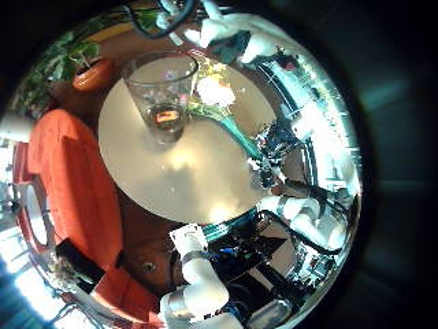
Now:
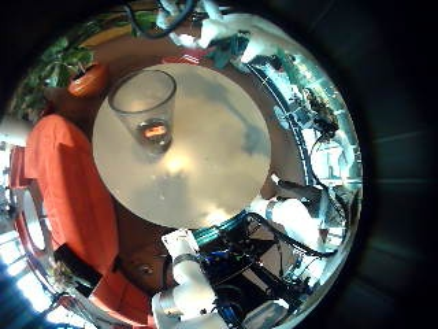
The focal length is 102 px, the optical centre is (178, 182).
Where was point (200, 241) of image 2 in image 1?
[209, 238]
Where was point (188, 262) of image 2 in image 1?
[199, 260]
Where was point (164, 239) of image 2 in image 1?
[173, 235]
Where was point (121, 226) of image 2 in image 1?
[125, 222]
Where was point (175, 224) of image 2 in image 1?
[185, 218]
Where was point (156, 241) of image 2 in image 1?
[163, 237]
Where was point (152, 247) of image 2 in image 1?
[158, 243]
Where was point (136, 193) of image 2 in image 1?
[144, 185]
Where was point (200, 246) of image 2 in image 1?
[209, 242]
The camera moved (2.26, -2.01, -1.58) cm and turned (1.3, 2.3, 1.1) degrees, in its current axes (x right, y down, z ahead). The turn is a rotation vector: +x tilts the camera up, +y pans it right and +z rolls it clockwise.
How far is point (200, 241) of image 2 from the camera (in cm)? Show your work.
In image 1: (209, 238)
Lens distortion: too large to triangulate
Depth by eye ≈ 46.3 cm
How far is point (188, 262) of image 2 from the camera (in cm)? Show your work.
In image 1: (199, 260)
Lens distortion: too large to triangulate
Depth by eye ≈ 28.6 cm
